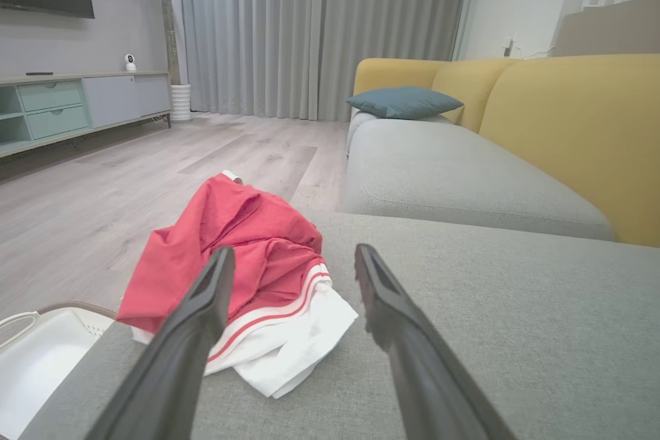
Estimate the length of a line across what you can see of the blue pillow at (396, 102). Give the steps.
Physical size ~ 63.9 cm
Edges: (348, 102), (462, 102)
Size in pixels = 462 - 348 = 114 px
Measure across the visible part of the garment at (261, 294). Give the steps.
Physical size ~ 17.7 cm
Edges: (149, 240), (342, 334)
Size in pixels = sqrt((342 - 149)**2 + (334 - 240)**2) = 215 px
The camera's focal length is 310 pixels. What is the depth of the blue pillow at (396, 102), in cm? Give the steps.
Distance from the camera = focal length * physical size / size in pixels = 310 * 63.9 / 114 = 173.8 cm
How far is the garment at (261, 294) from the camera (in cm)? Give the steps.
Distance from the camera = focal length * physical size / size in pixels = 310 * 17.7 / 215 = 25.5 cm
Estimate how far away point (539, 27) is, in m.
1.608
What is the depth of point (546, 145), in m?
0.948
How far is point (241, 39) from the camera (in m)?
3.501
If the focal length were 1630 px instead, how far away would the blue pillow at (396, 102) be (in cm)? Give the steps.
Distance from the camera = focal length * physical size / size in pixels = 1630 * 63.9 / 114 = 913.7 cm
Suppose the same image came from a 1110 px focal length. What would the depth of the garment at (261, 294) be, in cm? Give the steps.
Distance from the camera = focal length * physical size / size in pixels = 1110 * 17.7 / 215 = 91.4 cm
